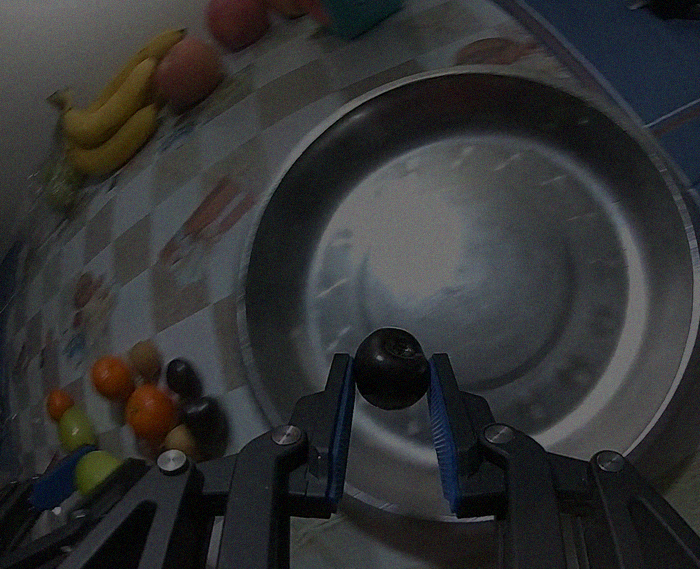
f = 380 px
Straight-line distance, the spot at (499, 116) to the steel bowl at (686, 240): 12.5 cm.
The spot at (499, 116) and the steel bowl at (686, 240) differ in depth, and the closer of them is the steel bowl at (686, 240).
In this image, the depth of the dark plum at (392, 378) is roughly 10.9 cm.
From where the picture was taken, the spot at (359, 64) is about 26.2 cm away.
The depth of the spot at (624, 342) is 13.8 cm.
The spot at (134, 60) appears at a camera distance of 32.9 cm.
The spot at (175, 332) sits 25.6 cm from the camera.
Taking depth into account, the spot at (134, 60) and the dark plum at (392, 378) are 45.4 cm apart.
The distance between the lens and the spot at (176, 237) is 28.4 cm.
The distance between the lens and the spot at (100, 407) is 27.7 cm.
